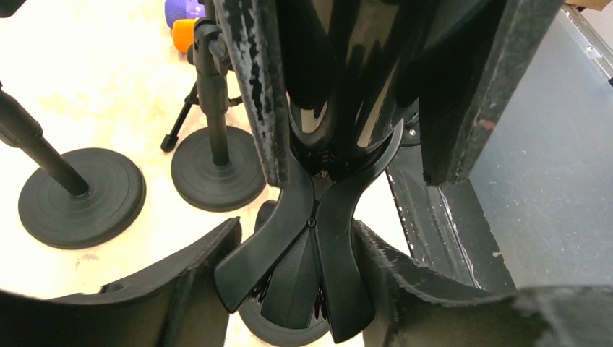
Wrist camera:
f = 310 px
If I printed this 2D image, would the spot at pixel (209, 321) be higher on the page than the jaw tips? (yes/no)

No.

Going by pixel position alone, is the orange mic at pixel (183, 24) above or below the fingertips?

Above.

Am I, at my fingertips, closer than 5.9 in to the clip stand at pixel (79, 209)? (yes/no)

No.

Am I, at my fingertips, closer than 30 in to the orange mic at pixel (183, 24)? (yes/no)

Yes.

